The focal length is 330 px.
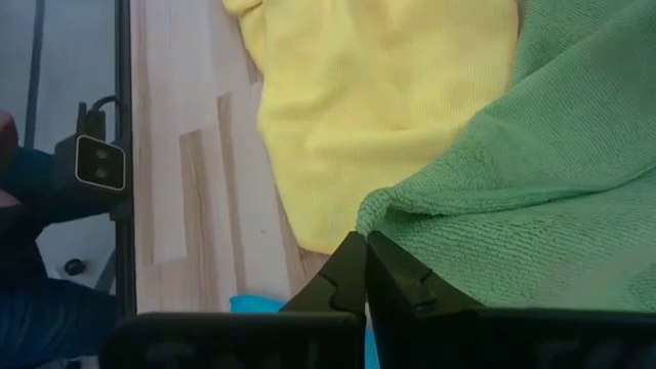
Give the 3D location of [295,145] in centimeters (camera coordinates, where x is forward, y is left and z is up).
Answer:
(25.7, 2.6, 3.2)

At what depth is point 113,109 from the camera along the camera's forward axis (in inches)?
13.38

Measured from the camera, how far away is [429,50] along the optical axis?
0.243m

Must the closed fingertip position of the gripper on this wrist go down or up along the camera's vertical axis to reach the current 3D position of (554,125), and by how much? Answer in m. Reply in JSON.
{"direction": "up", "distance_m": 0.053}

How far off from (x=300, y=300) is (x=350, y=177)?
0.191m

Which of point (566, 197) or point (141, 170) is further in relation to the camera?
point (141, 170)

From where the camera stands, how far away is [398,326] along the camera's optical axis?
0.218 feet

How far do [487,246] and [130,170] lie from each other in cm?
30.9

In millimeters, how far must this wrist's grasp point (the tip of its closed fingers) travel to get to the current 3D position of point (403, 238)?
41

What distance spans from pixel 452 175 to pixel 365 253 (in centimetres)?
8.4

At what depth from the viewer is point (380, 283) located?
0.078 meters

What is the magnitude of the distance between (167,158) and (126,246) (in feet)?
0.285

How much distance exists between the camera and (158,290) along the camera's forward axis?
0.277m

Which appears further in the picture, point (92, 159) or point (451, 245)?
point (92, 159)

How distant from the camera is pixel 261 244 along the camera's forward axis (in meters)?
0.259

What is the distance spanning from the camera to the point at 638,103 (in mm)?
183

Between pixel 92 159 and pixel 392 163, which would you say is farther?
pixel 92 159

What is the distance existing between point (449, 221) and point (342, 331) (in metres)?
0.124

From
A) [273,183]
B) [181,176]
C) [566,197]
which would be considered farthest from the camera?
[181,176]

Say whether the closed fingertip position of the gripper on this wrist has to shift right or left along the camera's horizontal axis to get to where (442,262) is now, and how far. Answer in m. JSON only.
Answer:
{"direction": "right", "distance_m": 0.039}

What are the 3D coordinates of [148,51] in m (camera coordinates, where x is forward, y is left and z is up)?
(0.349, 0.192, 0.143)

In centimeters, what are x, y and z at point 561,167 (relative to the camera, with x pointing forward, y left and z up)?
(18.0, -12.6, 1.1)

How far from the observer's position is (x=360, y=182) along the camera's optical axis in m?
0.247

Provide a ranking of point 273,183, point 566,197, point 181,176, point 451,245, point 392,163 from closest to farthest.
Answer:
point 451,245, point 566,197, point 392,163, point 273,183, point 181,176

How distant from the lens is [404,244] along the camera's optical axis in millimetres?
144

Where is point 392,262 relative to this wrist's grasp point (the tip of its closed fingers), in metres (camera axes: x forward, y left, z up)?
(-0.030, -0.004, 0.000)
